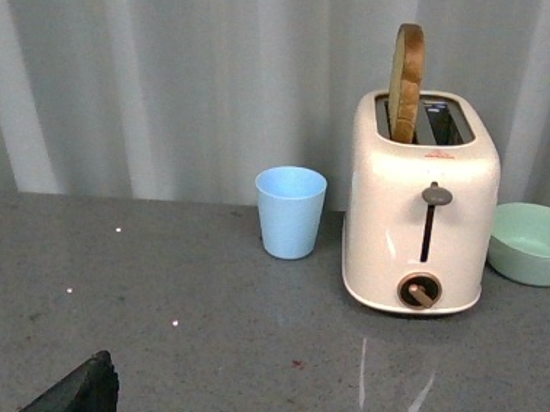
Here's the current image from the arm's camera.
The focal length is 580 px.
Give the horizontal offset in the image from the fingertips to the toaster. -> right by 9.0 cm
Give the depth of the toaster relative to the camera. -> approx. 46.9 cm
